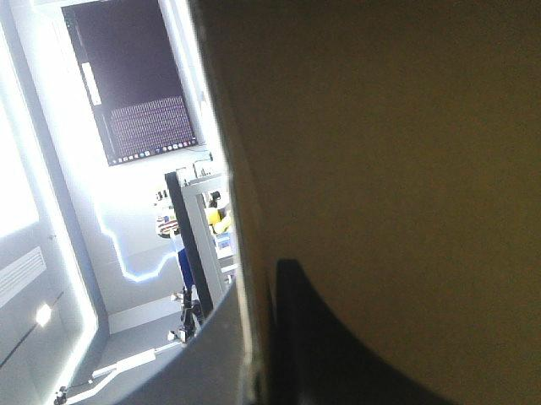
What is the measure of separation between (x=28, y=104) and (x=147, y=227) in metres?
1.552

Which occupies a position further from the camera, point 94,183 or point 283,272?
point 94,183

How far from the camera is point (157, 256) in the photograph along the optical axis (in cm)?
441.0

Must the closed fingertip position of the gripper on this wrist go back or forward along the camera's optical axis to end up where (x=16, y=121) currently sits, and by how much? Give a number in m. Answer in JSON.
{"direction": "forward", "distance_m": 3.446}

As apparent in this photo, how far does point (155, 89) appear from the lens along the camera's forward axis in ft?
10.652

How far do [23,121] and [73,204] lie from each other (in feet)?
2.887

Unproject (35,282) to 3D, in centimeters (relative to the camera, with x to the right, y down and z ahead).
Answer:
(-197.5, 85.9, 359.7)

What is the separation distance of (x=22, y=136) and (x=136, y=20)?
1512 mm

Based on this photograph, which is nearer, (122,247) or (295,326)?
(295,326)

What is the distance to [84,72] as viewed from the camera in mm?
3087

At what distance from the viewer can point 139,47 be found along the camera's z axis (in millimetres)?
3111

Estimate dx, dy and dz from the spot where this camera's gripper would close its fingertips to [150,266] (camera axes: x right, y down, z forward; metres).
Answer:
(-1.236, 0.862, 4.303)

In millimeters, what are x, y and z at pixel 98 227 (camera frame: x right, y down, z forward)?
(-1670, 453, 4165)

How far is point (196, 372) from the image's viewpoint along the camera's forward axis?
0.067 metres

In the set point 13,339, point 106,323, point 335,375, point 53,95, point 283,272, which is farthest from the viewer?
point 106,323

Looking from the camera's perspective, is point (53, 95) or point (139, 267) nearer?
point (53, 95)

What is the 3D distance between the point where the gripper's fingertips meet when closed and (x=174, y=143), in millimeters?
3421

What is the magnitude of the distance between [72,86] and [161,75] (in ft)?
3.421

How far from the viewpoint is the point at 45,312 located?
3.626 m

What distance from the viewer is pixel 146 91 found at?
324.1 centimetres

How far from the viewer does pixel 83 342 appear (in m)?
4.130

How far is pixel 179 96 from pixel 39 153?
1.487m

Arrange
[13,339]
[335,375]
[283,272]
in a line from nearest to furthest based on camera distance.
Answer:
[335,375] → [283,272] → [13,339]

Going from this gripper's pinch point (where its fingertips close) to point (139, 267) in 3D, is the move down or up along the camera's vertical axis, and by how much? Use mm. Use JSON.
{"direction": "down", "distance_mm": 873}

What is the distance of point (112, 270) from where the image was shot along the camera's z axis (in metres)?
4.323

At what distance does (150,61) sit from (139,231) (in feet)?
6.080

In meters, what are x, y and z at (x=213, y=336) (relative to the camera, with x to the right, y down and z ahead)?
(-0.010, 0.029, 0.079)
